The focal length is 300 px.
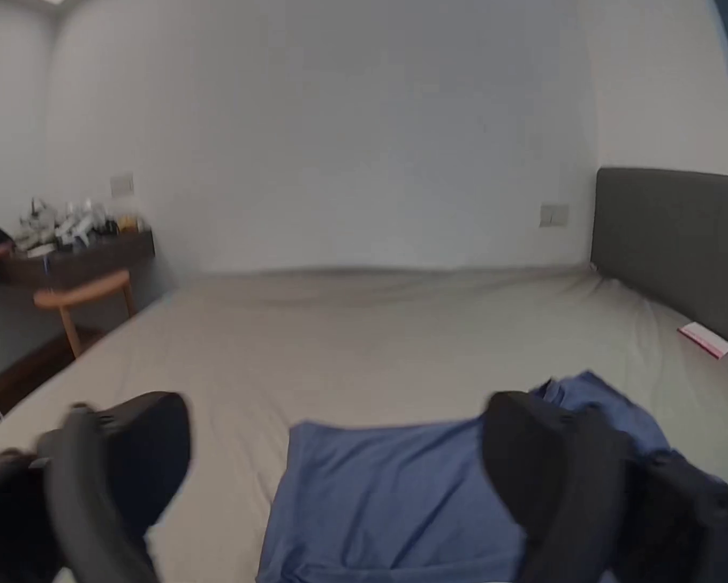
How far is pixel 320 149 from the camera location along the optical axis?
3.874 feet

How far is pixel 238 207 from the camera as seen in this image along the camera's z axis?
1.26 m

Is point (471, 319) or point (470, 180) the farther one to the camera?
point (470, 180)

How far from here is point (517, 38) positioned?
97.5 cm

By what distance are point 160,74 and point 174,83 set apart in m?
0.12

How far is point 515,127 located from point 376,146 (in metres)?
0.66

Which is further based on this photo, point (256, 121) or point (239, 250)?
point (239, 250)

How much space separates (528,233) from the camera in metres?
1.32

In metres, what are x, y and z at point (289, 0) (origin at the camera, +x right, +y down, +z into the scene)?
(-0.310, -1.298, 0.908)

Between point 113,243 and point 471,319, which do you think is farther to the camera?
point 113,243

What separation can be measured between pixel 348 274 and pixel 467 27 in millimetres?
1275

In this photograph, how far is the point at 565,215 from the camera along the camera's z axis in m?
1.28

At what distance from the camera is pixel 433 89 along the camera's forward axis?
1088 mm

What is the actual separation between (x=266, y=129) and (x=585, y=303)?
146.4cm

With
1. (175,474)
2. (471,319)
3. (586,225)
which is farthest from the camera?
(586,225)

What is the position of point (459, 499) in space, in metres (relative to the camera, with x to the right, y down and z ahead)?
(0.143, 0.305, 0.371)

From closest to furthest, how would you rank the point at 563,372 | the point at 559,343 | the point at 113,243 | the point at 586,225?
the point at 563,372 → the point at 559,343 → the point at 113,243 → the point at 586,225

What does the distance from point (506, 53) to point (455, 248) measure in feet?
3.18

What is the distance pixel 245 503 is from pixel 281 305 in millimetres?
732

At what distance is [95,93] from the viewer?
98.6 centimetres

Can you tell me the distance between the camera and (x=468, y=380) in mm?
640

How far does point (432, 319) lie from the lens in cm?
92.2

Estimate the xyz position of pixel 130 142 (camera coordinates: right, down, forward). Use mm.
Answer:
(-1197, -737, 1121)
